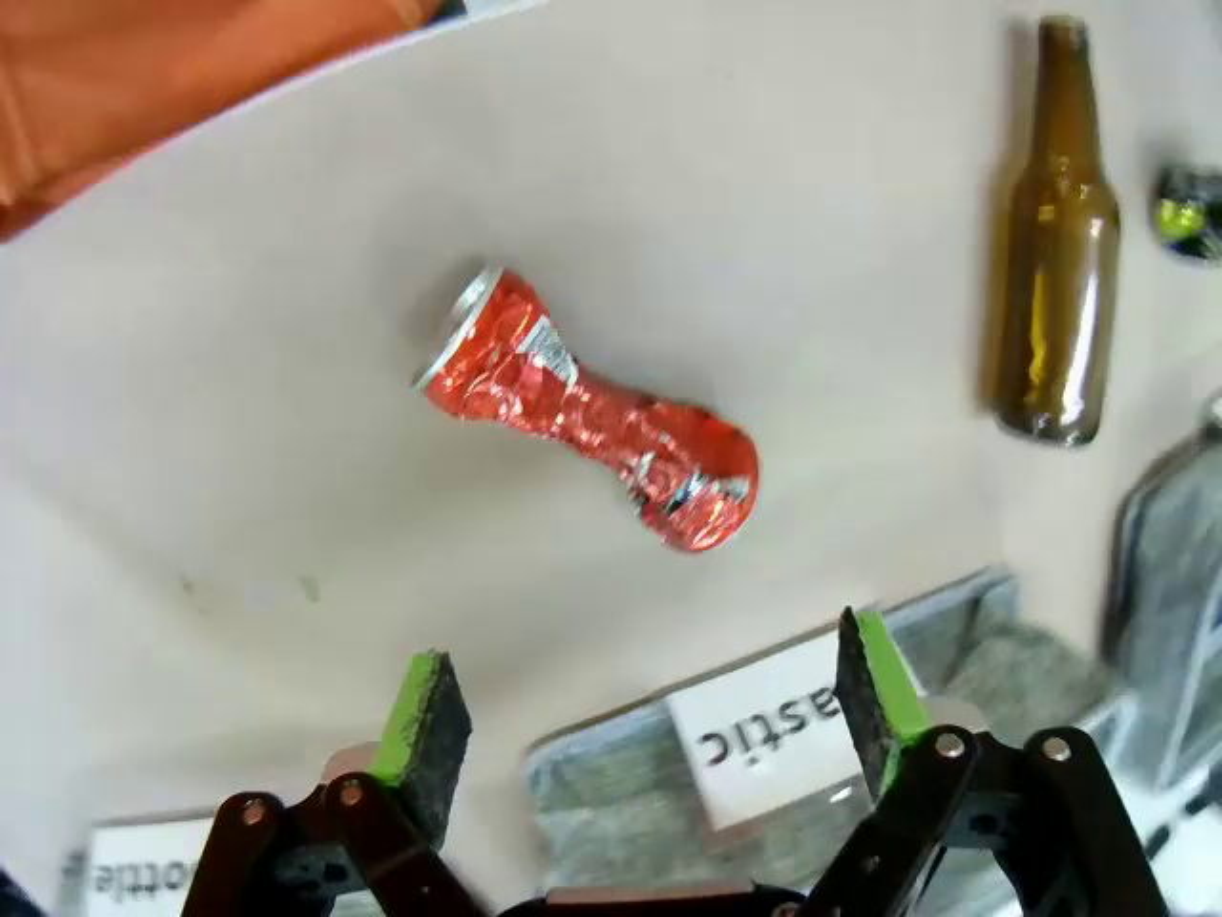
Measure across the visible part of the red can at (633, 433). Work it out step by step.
True size ≈ 11.5 cm
Endpoints: (456, 329), (754, 505)
Apparent size = √((754 − 456)² + (505 − 329)²) = 346 px
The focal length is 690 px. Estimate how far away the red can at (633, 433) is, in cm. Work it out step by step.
Depth = focal length × true size / apparent size = 690 × 11.5 / 346 = 22.9 cm
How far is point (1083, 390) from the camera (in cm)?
25.2
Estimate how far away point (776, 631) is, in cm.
31.9
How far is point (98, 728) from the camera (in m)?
0.270
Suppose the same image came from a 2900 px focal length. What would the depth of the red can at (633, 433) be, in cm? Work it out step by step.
Depth = focal length × true size / apparent size = 2900 × 11.5 / 346 = 96.4 cm
